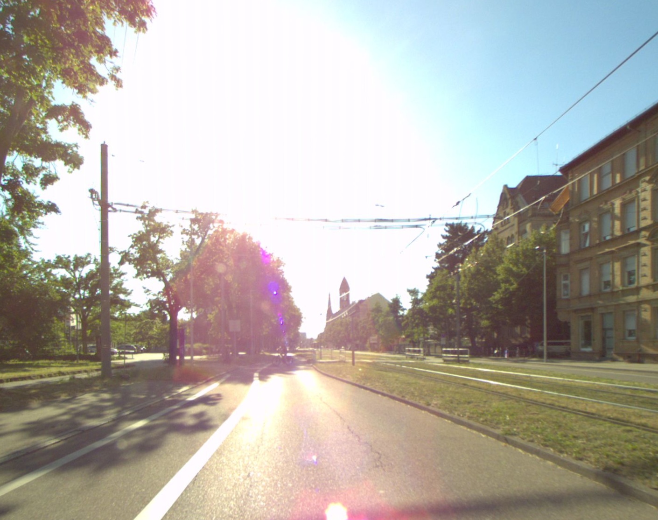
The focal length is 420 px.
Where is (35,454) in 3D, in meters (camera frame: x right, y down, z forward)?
(-4.94, 3.18, 6.17)

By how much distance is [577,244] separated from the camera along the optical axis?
123 feet

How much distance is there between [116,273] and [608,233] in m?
38.9

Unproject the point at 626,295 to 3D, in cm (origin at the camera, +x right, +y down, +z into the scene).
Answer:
(2024, 274, 3155)

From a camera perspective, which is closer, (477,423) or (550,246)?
(477,423)

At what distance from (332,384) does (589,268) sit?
1104 inches

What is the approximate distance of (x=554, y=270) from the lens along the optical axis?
4417cm

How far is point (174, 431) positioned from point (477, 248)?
51735mm

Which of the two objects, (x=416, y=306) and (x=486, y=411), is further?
(x=416, y=306)

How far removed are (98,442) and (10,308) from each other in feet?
72.6

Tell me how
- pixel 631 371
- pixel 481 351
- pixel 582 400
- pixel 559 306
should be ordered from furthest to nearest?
1. pixel 481 351
2. pixel 559 306
3. pixel 631 371
4. pixel 582 400

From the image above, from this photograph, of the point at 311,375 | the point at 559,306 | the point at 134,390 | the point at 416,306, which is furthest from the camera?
the point at 416,306

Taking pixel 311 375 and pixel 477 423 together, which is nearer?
pixel 477 423

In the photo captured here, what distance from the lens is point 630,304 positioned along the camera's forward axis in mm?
31052

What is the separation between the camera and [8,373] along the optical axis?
17952 millimetres

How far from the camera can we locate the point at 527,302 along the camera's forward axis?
42556 mm

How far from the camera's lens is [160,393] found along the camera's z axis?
14585 millimetres

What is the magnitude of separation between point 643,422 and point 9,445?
37.8ft

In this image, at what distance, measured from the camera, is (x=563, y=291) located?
125 ft

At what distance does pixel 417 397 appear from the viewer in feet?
37.7

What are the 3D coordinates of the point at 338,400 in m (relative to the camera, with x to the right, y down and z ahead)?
(0.25, 4.22, 12.30)

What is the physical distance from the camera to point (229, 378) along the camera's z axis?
2114 cm

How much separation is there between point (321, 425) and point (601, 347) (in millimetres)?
32095
